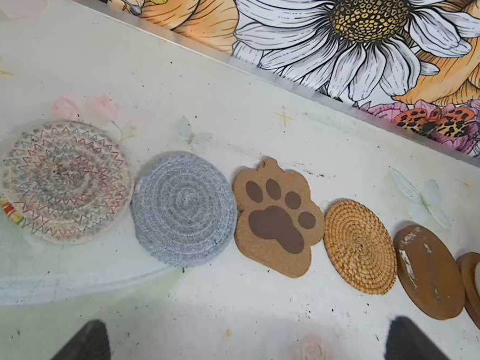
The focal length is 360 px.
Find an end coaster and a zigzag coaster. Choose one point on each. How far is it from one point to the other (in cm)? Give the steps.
End coaster: pixel (429, 273), depth ~ 45.4 cm
Zigzag coaster: pixel (65, 170), depth ~ 31.5 cm
Gap in the image plane ~ 40.9 cm
Depth gap = 45.4 - 31.5 = 13.9 cm
Distance = sqrt(gap in the image plane**2 + depth gap**2) = sqrt(40.9**2 + 13.9**2) = 43.2 cm
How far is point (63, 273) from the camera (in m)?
0.278
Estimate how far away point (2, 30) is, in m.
0.362
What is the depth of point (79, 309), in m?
0.270
